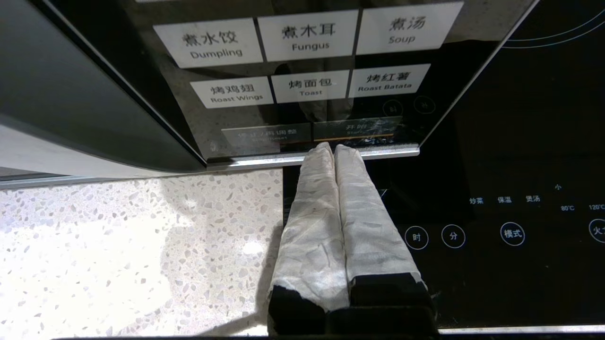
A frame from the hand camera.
Estimate depth: the spot at (x=191, y=199). Use cm.
18.1 centimeters
The keypad located at (x=307, y=62): less than 10 centimeters from camera?
Yes
Depth to the spot at (x=565, y=165), please. Use cm.
17.5 centimeters
Tell me which of the spot at (x=88, y=184) and the spot at (x=449, y=241) sits nearer to the lens.
The spot at (x=449, y=241)
